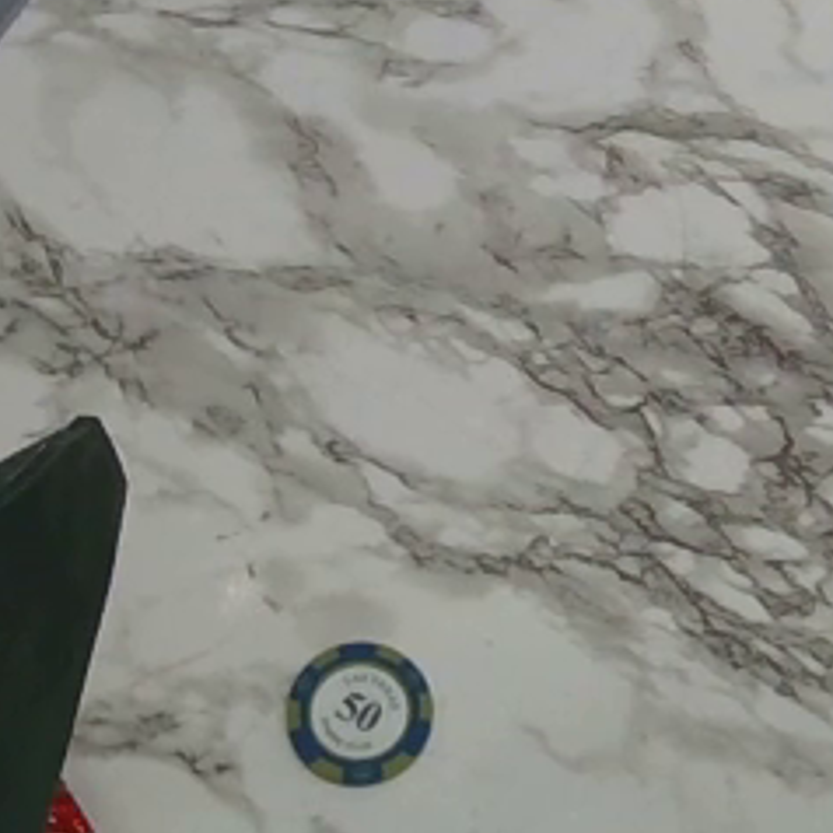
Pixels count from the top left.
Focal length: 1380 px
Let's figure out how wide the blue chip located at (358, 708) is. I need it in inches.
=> Just about 1.5 in.
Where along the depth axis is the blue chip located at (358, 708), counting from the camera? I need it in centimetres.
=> It's 37.5 cm away.
